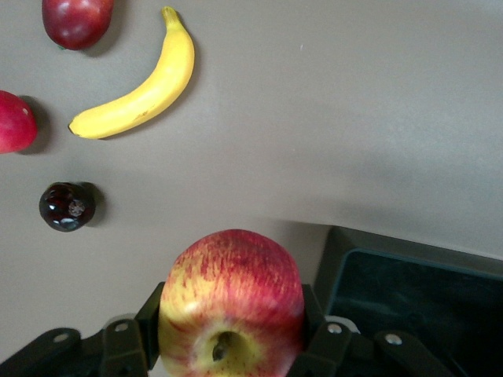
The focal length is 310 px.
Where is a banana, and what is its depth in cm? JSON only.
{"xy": [124, 113], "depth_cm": 35.0}
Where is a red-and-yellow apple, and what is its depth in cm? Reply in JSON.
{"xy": [231, 310], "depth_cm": 11.6}
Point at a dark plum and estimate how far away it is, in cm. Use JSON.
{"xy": [67, 204], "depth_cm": 36.1}
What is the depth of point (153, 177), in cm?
40.2
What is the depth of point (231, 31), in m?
0.36
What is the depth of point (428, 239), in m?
0.41
